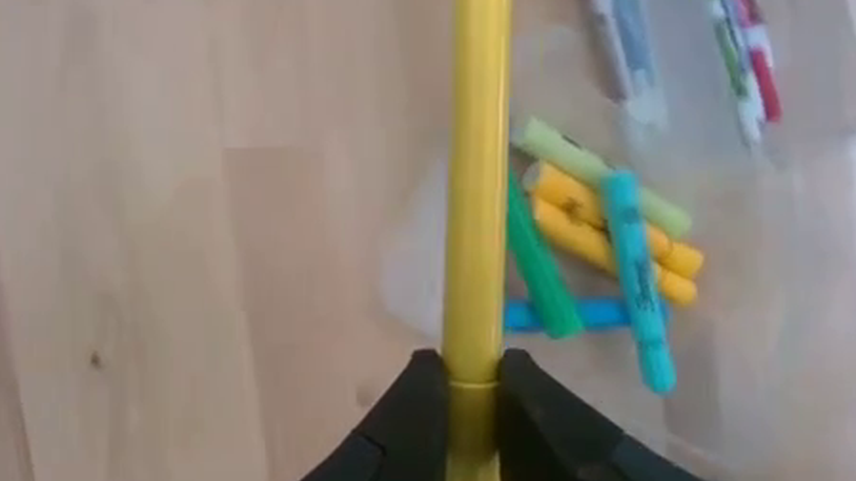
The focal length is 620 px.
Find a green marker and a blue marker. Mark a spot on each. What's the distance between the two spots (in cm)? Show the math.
Green marker: at (529, 250), depth: about 31.9 cm
Blue marker: at (618, 184), depth: about 33.5 cm
Gap in the image plane: about 6.3 cm
Depth gap = 33.5 - 31.9 = 1.6 cm
Distance = sqrt(gap in the image plane^2 + depth gap^2) = sqrt(6.3^2 + 1.6^2) = 6.5 cm
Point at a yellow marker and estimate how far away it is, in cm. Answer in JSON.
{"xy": [580, 239], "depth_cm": 34.1}
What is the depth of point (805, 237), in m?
0.445
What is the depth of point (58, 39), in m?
0.278
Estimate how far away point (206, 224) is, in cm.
29.8
